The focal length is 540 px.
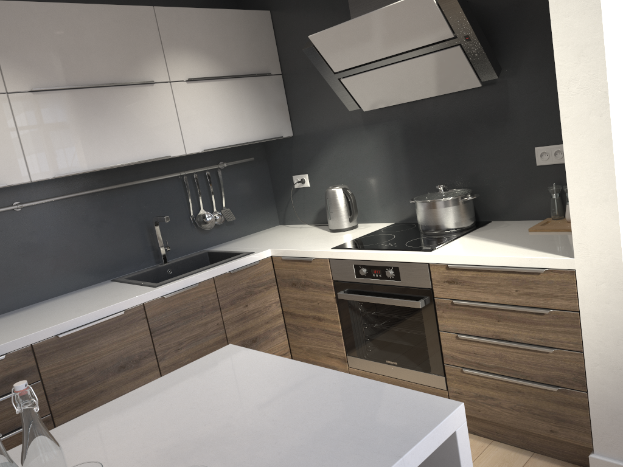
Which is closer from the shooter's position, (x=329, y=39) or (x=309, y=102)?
(x=329, y=39)

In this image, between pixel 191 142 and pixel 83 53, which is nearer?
pixel 83 53

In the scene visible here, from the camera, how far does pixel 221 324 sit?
282 centimetres

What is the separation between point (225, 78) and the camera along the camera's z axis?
3.19 m

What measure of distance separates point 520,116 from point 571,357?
111 cm

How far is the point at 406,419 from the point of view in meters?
1.05

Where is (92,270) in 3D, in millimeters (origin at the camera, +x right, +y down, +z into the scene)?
(-1201, 205, 2956)

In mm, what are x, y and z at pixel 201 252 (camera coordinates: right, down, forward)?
(-673, 117, 3305)

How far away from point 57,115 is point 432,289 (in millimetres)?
1900

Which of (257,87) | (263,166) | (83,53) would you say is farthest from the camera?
(263,166)

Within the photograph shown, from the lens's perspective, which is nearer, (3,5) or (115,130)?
(3,5)

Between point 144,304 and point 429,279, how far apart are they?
1.31 meters

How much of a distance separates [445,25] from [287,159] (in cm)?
158

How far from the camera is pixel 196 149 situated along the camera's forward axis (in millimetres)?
3046

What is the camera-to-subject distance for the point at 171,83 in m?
2.94

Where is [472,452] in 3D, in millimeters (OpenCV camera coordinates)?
(682, 930, 2287)

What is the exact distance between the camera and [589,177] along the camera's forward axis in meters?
1.76

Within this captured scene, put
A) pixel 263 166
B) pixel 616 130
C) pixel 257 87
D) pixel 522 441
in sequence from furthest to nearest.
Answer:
pixel 263 166 > pixel 257 87 > pixel 522 441 > pixel 616 130

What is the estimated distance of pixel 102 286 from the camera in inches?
113

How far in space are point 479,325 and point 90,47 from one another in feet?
7.29

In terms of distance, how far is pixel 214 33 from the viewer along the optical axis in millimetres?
3128

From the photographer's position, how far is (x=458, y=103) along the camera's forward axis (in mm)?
2673

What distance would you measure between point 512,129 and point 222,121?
1.61 meters
